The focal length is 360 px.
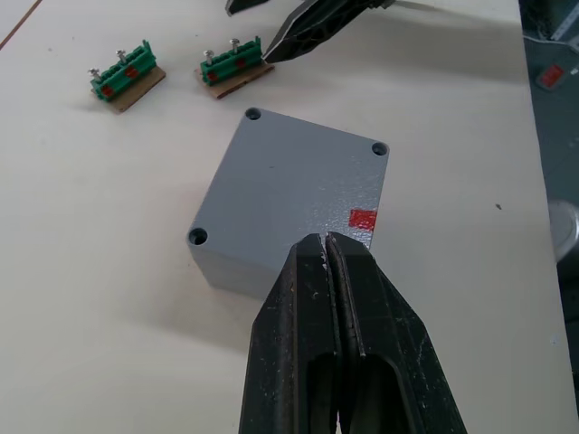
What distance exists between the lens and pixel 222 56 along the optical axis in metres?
0.24

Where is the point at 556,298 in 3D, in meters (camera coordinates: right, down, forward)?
(0.152, 0.047, 0.202)

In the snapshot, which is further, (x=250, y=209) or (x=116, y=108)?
(x=116, y=108)

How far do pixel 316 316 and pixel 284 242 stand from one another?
0.08 meters

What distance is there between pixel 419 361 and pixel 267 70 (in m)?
0.24

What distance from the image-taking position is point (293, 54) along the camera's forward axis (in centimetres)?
22.7

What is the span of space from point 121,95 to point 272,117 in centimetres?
12.7

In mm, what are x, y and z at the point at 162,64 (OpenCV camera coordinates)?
(-95, -113, 263)

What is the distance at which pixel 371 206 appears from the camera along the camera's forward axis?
0.15 metres

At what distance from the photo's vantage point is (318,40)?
22.1cm

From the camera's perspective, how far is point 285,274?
7.5 centimetres

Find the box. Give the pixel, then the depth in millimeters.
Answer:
(290, 200), 150 millimeters

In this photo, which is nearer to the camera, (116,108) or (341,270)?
(341,270)

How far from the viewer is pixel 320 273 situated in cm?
7.2

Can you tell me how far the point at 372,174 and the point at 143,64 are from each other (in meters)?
0.18

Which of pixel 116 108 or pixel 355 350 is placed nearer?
pixel 355 350

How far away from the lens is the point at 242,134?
0.530 ft

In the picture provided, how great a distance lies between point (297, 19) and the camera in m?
0.21
